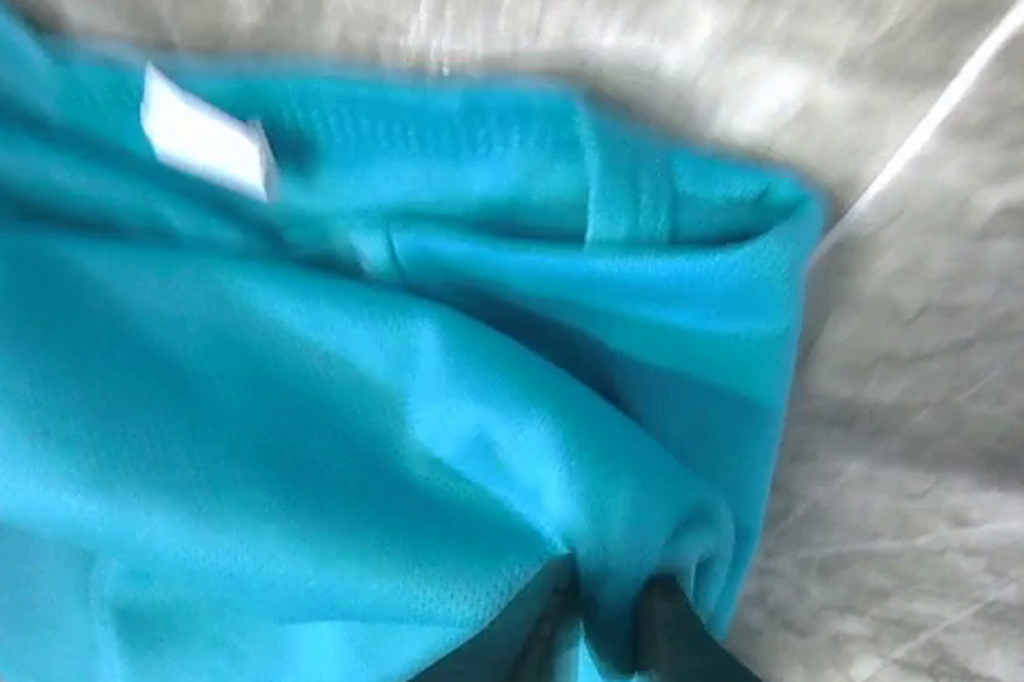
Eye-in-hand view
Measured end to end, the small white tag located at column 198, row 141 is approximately 2.8 centimeters.
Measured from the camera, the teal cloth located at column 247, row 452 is 15.1 centimeters away.
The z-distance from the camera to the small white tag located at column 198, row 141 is 16.2 centimeters.
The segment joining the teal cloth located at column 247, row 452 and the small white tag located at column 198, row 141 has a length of 6.1 centimeters.
